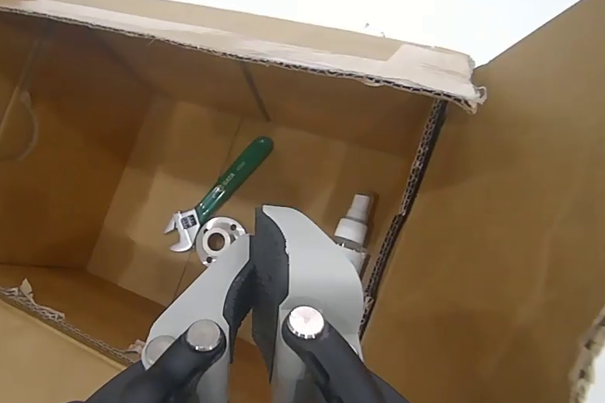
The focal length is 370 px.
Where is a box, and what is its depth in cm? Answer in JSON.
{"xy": [8, 127], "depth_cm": 28.8}
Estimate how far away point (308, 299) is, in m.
0.095
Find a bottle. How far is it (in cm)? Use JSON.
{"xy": [351, 233], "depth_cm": 32.4}
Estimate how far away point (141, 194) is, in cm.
42.5
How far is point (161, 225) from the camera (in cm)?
41.5
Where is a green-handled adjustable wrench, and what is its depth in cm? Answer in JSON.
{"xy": [188, 224], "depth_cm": 39.3}
